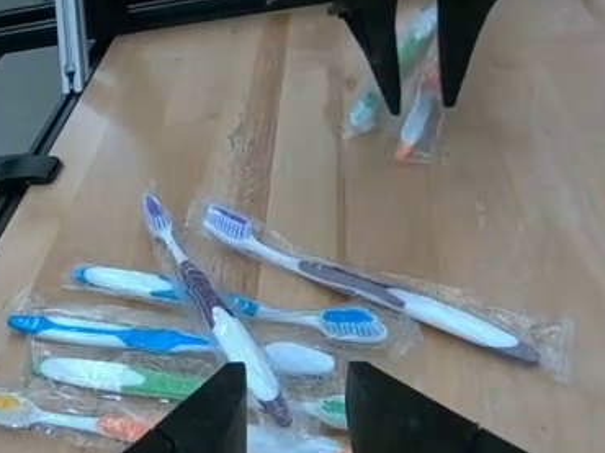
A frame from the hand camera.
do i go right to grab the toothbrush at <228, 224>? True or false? false
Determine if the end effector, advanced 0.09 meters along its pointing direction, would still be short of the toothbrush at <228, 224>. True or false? true
